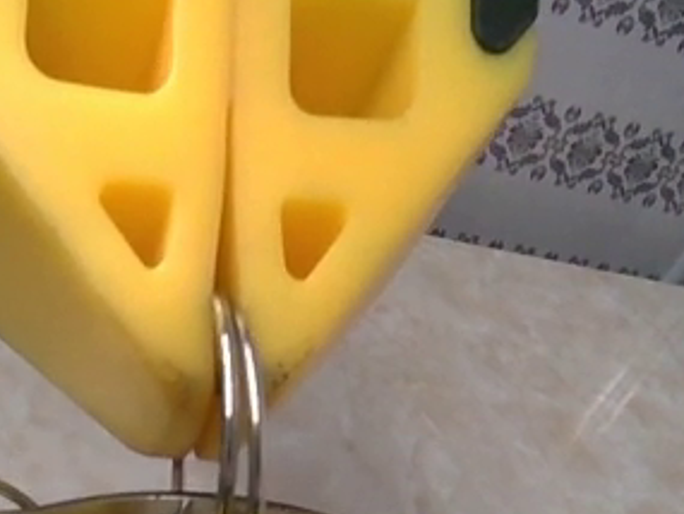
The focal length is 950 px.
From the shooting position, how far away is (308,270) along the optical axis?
7.4 cm

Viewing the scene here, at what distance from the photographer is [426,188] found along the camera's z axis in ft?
0.253

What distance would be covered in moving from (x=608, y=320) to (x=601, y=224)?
15.7 cm

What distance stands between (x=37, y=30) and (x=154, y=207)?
17 millimetres

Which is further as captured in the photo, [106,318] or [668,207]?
[668,207]

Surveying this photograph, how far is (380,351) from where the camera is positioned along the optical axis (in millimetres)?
605

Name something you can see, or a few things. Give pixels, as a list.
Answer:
- keyring (236,414)

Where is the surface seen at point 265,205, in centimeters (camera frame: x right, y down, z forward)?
(-0.6, -0.4, 6.9)

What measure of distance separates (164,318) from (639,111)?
2.676ft

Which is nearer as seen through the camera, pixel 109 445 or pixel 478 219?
pixel 109 445

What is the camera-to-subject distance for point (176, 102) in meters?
0.068

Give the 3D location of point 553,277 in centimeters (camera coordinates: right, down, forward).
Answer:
(16.7, 1.8, 78.2)

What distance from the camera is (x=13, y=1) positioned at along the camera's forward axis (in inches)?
2.58

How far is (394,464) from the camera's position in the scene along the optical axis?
0.521m

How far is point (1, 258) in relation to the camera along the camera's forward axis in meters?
0.070

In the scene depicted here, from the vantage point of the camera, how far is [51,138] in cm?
6.4

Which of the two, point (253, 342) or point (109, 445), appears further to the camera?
point (109, 445)

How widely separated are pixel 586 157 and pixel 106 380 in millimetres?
810
